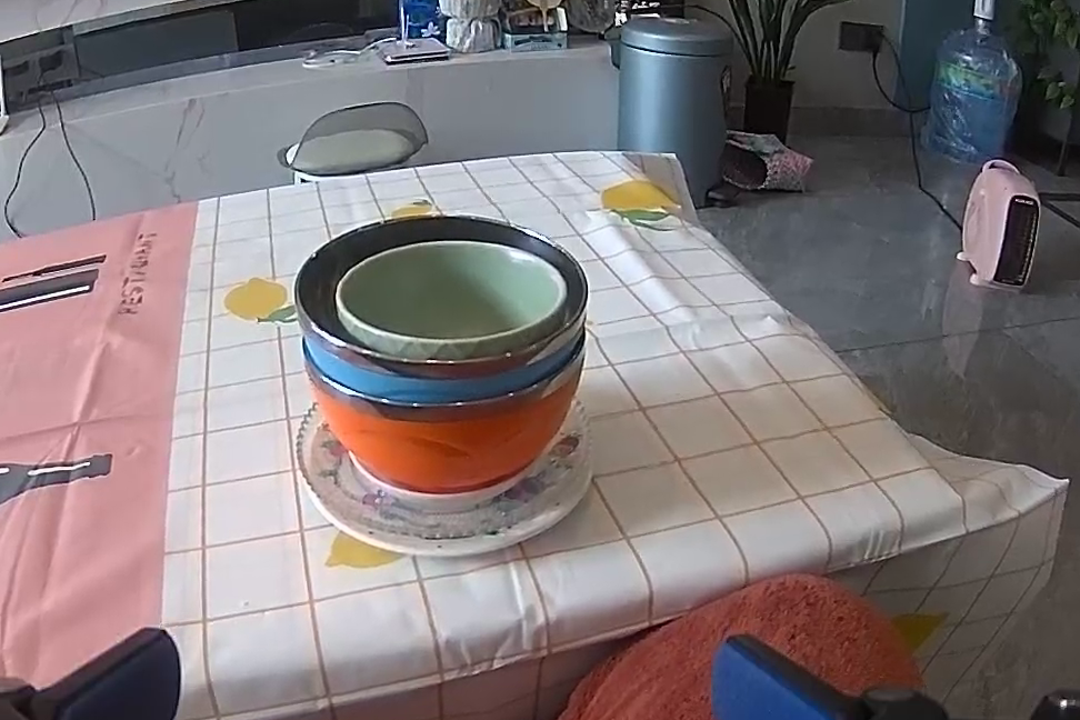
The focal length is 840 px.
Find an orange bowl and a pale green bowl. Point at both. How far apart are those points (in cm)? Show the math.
Orange bowl: at (416, 447), depth ≈ 34.9 cm
Pale green bowl: at (447, 296), depth ≈ 38.0 cm
Gap in the image plane ≈ 7.0 cm
Depth gap = 38.0 − 34.9 = 3.1 cm
Distance = √(gap in the image plane² + depth gap²) = √(7.0² + 3.1²) = 7.7 cm
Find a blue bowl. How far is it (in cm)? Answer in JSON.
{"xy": [360, 381], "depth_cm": 33.3}
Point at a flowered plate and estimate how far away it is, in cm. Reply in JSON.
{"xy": [385, 517], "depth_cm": 37.4}
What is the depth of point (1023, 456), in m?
0.98
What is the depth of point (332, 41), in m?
1.81
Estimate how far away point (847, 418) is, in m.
0.42
